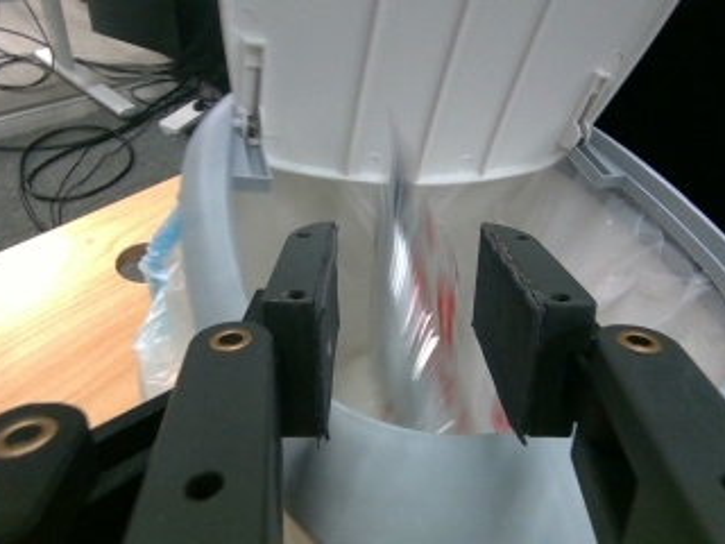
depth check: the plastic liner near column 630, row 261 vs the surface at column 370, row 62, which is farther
the plastic liner near column 630, row 261
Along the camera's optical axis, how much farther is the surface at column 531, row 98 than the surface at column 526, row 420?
11.4 centimeters
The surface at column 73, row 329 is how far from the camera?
38.2 centimeters
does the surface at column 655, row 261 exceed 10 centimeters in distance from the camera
yes
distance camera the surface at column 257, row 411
6.1 centimeters
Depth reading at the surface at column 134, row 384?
36.0 centimeters
